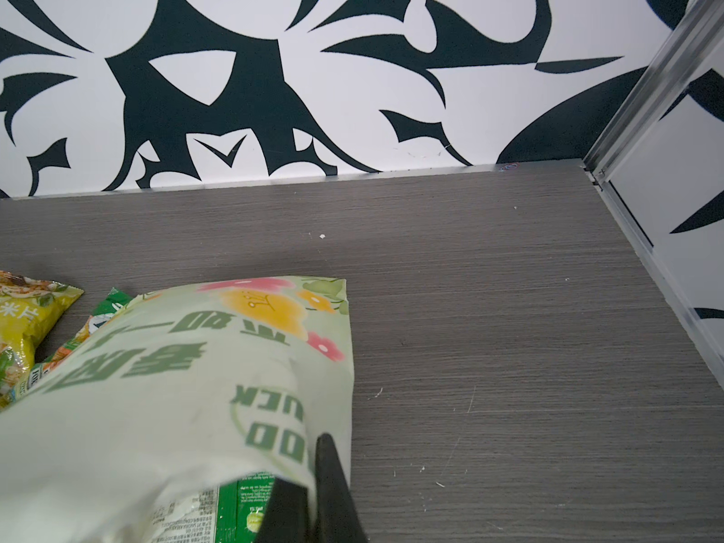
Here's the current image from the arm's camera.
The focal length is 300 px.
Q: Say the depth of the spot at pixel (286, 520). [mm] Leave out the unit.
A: 60
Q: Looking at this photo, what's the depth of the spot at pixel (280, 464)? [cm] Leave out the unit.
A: 7.2
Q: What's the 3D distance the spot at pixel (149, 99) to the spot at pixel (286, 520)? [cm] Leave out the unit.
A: 52.9
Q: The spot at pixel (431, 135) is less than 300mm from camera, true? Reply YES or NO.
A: NO
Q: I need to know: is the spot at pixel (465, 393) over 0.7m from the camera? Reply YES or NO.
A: NO
